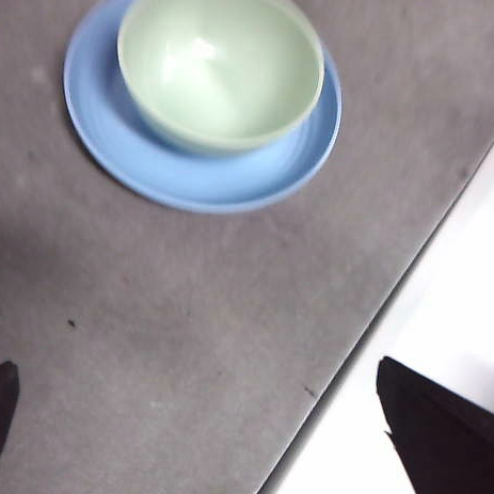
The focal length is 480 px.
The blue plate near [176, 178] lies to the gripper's left.
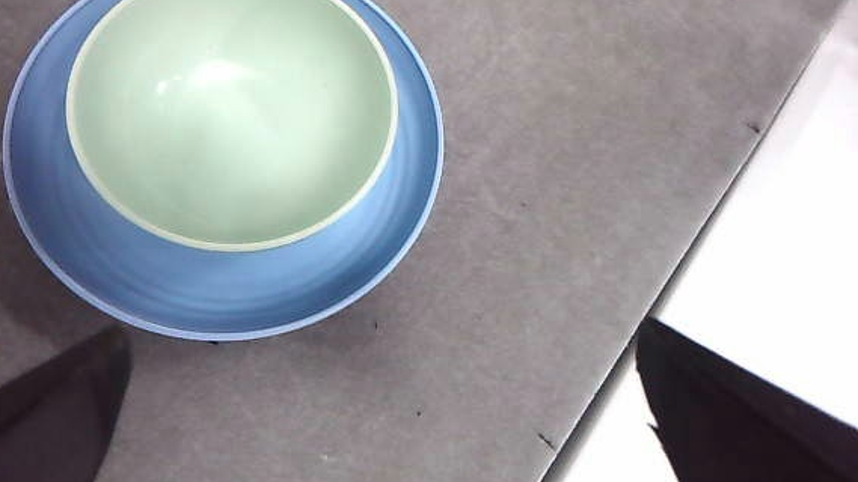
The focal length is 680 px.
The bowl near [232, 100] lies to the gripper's left.
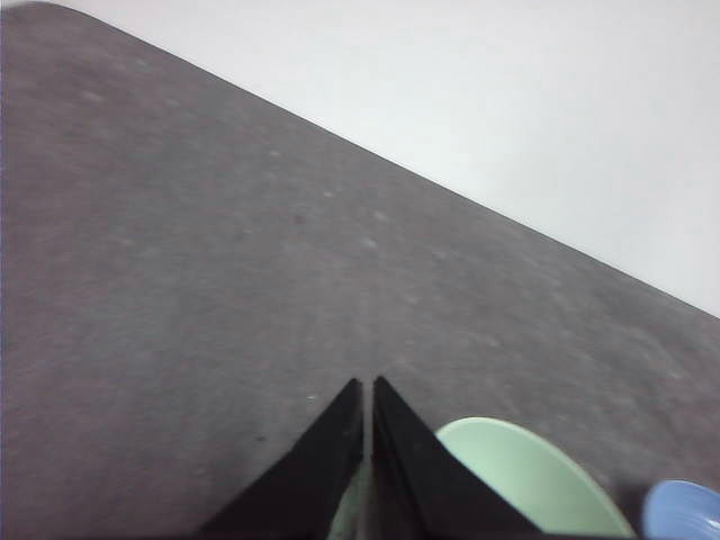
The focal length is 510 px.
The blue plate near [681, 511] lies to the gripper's right.
